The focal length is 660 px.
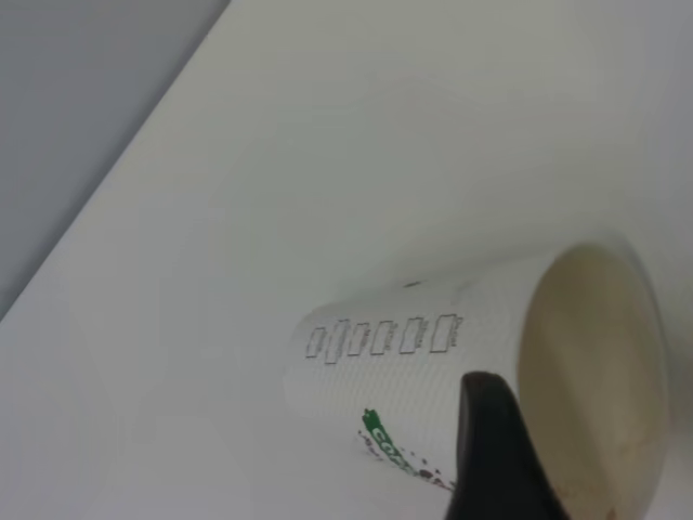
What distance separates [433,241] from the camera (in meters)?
0.300

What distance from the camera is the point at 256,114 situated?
37.7 cm

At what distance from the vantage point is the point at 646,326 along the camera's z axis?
21.7 cm

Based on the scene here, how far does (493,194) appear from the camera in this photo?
28.3 centimetres

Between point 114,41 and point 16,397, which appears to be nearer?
point 114,41

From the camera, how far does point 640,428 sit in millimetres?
208

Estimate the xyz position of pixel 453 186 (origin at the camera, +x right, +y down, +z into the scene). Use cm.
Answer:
(4.4, -3.6, 29.5)

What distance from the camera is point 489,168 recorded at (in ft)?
0.933

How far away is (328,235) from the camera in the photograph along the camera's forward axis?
339mm

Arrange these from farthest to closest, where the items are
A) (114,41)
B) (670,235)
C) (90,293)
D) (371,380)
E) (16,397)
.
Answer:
(16,397), (90,293), (114,41), (670,235), (371,380)

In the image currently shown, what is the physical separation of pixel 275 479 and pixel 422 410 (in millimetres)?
187

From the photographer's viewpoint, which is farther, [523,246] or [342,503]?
[342,503]

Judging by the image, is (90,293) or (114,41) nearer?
(114,41)

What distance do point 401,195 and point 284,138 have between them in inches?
3.40

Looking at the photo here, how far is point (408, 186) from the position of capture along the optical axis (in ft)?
1.016

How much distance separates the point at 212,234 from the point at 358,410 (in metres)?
0.210

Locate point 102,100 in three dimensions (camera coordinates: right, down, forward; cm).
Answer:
(-16.6, -11.1, 44.3)

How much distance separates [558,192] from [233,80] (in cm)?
21.2

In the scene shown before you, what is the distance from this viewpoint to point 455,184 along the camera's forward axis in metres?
0.294

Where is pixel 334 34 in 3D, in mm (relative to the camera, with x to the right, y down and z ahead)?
(-10, -120, 343)

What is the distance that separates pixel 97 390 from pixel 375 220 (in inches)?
10.21

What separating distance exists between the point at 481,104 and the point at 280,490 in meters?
0.218

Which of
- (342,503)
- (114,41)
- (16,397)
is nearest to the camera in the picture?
(342,503)
